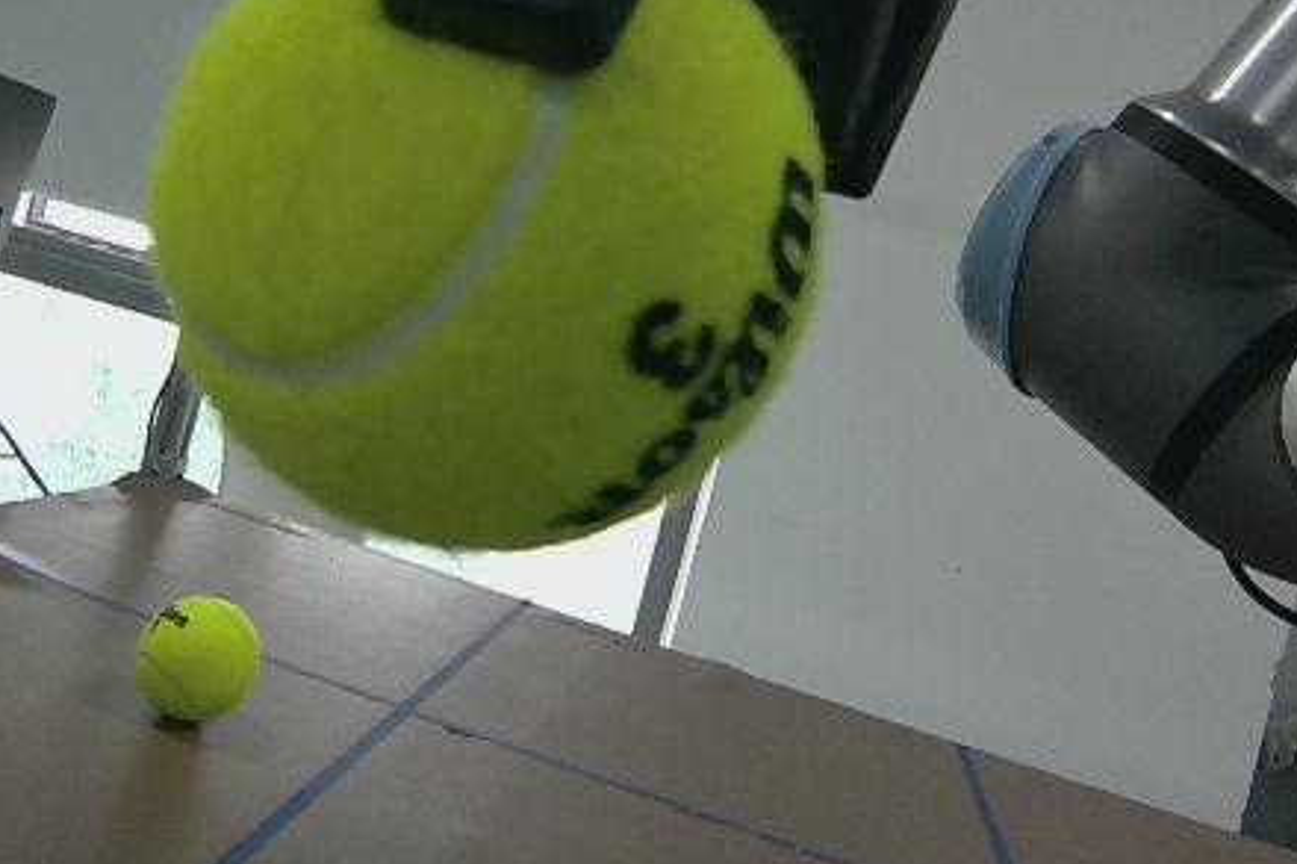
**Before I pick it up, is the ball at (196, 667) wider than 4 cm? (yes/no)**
Yes.

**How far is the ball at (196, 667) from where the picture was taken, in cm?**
Maybe 75.2 cm.

